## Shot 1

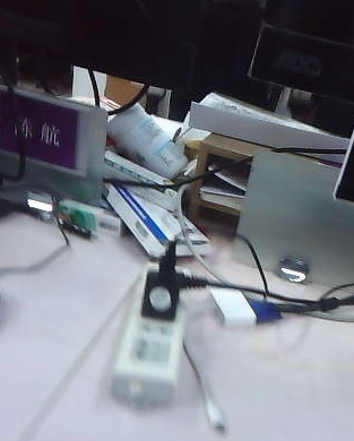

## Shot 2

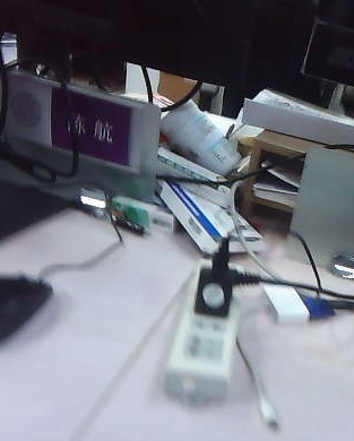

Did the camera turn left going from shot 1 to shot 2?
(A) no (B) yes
B
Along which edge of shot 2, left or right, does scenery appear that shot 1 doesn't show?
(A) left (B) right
A
